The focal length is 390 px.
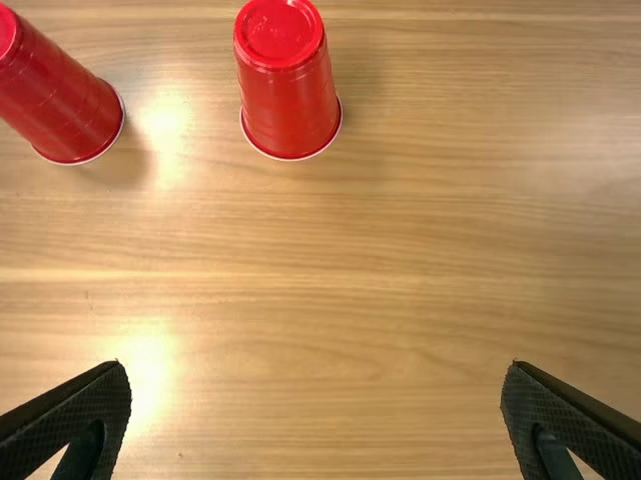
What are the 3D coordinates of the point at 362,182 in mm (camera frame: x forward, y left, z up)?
(358, -44, 55)

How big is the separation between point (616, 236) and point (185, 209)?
39.0cm

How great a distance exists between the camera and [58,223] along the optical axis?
1.164ft

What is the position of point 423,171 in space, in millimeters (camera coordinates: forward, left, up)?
(359, -101, 65)

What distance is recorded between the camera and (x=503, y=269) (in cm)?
34.1

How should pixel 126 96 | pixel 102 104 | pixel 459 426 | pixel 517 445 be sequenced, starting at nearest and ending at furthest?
pixel 517 445
pixel 459 426
pixel 102 104
pixel 126 96

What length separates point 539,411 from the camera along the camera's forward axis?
79 mm

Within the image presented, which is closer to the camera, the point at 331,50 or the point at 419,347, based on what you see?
the point at 419,347

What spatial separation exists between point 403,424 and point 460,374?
63 mm

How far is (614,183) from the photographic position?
0.35m

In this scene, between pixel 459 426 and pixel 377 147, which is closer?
pixel 459 426

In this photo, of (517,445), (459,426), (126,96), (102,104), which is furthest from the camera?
(126,96)

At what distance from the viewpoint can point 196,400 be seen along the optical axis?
0.32 m

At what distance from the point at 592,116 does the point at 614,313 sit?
18.6 centimetres

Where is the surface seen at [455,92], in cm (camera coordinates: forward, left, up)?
(37.4, -13.7, 14.5)

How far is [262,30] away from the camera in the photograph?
0.26 metres

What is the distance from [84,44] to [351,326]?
386mm

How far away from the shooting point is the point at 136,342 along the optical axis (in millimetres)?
333

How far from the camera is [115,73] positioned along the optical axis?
0.38 metres

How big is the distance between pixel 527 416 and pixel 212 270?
294 millimetres

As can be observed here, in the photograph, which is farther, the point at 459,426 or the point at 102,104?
the point at 102,104

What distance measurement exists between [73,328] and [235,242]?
15.9cm

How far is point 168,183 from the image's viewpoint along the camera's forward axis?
1.183 ft
